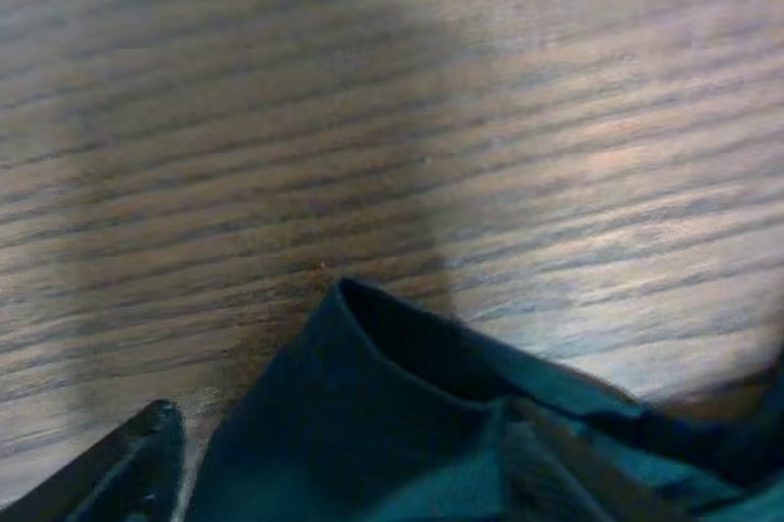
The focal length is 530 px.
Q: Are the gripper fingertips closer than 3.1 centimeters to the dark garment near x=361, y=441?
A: Yes
